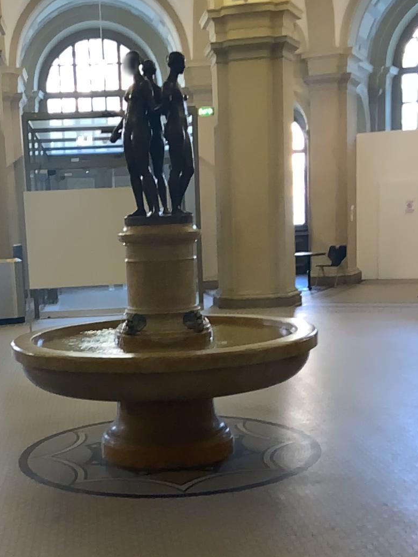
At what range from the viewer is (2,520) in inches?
166

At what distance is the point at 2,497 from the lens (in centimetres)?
456

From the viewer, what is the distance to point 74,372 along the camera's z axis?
189 inches

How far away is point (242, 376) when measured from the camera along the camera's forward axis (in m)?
4.78

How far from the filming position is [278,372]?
4917mm

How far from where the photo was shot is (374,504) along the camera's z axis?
14.4ft

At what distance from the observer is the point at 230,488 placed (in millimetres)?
4692

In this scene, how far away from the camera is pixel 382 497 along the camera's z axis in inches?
177

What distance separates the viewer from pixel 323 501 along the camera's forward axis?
446 cm
